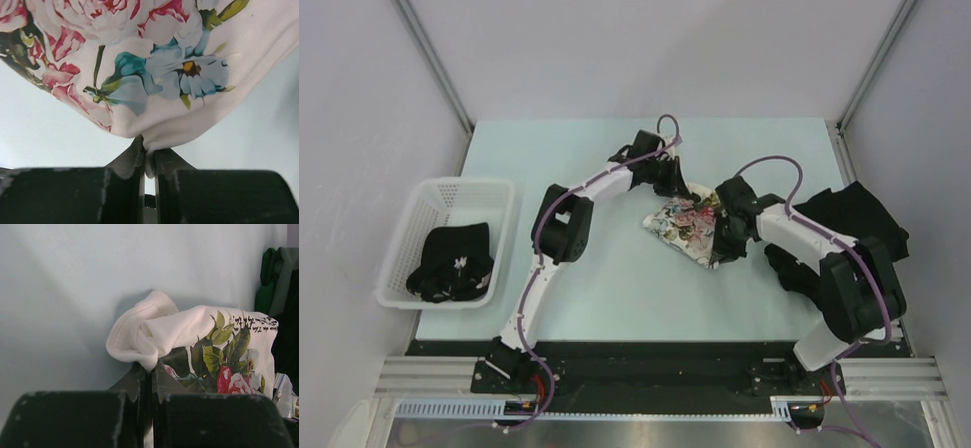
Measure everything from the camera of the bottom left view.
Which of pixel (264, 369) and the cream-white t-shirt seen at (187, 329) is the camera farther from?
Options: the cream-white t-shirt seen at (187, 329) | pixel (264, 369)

pixel (264, 369)

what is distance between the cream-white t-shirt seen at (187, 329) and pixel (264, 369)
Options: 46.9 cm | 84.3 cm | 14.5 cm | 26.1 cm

14.5 cm

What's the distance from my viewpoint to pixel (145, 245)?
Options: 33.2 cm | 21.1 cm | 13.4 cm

13.4 cm

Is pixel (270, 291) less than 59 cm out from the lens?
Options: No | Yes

Yes

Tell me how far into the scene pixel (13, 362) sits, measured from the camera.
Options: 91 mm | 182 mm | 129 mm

91 mm

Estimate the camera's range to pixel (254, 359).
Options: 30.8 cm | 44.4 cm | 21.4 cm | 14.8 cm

21.4 cm

